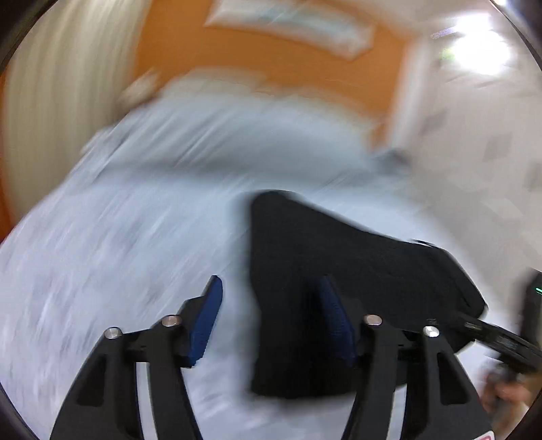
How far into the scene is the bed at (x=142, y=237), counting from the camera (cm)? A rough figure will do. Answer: Around 42 centimeters.
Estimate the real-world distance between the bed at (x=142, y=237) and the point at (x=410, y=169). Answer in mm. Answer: Just about 2305 millimeters.
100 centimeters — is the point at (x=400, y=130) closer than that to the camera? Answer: no
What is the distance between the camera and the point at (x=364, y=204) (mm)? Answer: Looks like 899 millimeters.
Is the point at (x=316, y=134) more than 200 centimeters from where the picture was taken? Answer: no
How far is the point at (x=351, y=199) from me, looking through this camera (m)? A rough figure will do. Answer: About 0.90 meters.
